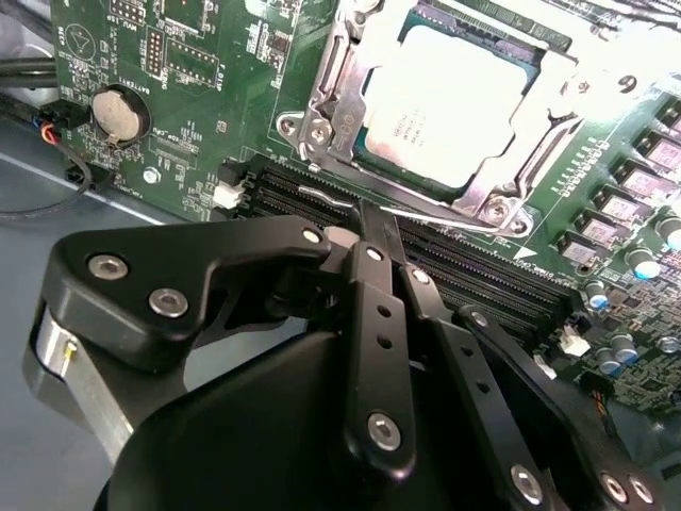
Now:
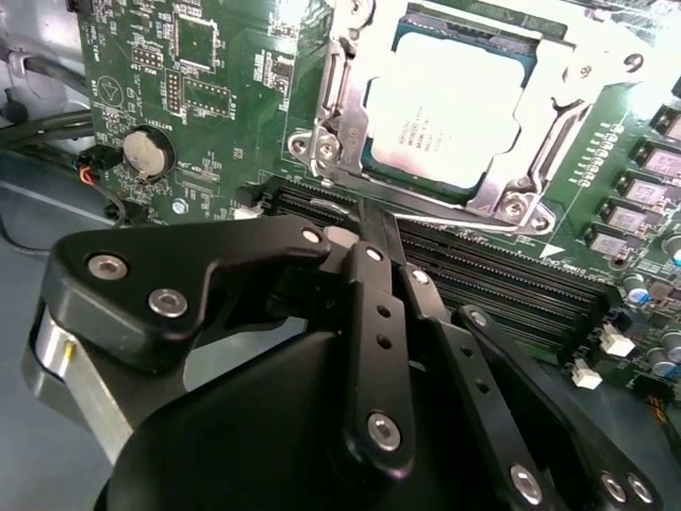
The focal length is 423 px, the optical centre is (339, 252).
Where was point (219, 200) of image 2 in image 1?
[196, 173]
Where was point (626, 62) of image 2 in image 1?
[620, 82]
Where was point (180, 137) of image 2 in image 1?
[158, 102]
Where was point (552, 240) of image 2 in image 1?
[527, 243]
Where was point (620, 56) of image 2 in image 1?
[616, 77]
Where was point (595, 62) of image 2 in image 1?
[593, 79]
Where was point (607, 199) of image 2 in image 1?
[583, 210]
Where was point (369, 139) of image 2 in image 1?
[364, 129]
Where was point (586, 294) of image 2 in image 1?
[551, 296]
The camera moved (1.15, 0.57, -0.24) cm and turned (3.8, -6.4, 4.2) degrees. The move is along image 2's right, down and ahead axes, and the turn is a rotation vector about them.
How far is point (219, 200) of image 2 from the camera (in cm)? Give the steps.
Match in image 1: (196, 173)
Lens distortion: small
Without the rotation = (196, 173) rotated by (-3.8, 6.4, -4.2) degrees = (244, 212)
Shift in x = 244 - 219 = 25 px
Pixels from centre = 244 - 339 = -95 px
Depth = (focal length × move right - pixels from centre × move ahead) / shift = (423 × 1.15 - (-95) × (-0.24)) / 25 = (486.45 - 22.8) / 25 = 463.65 / 25 = 18.5 cm
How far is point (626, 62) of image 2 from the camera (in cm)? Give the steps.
Match in image 1: (620, 82)
Lens distortion: small
Without the rotation = (620, 82) rotated by (-3.8, 6.4, -4.2) degrees = (671, 78)
Shift in x = 671 - 626 = 45 px
Pixels from centre = 671 - 339 = 332 px
Depth = (focal length × move right - pixels from centre × move ahead) / shift = (423 × 1.15 - 332 × (-0.24)) / 45 = (486.45 - (-79.68)) / 45 = 566.13 / 45 = 12.6 cm
